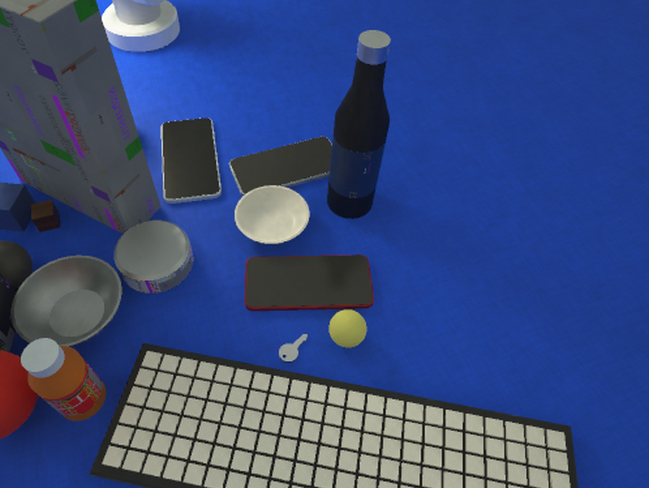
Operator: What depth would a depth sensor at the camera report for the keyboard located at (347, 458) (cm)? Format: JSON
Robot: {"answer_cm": 45.5}
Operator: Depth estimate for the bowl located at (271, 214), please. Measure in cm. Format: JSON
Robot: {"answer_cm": 63.5}
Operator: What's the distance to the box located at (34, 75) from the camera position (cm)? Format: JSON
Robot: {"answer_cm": 43.9}
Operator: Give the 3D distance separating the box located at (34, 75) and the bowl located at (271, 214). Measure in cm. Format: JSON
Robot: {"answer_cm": 29.8}
